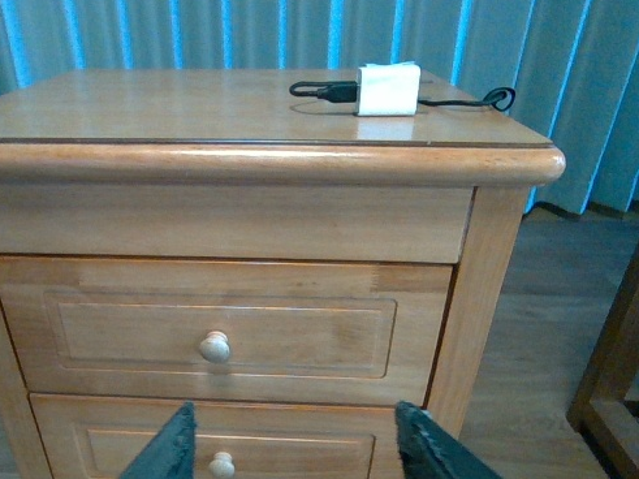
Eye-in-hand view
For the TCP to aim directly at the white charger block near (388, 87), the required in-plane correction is 10 cm right and 1 cm up.
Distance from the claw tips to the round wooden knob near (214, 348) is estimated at 32 cm.
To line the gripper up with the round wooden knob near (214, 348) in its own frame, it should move 3 cm left and 18 cm down.
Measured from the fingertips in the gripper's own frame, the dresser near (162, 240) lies 7 cm left, 9 cm down and 29 cm forward.
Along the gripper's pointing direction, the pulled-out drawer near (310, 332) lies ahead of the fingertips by 28 cm.
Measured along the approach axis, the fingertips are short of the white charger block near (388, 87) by 35 cm.
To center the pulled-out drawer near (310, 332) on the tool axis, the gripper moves 4 cm right and 17 cm down.
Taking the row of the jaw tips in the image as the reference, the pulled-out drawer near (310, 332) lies above it.
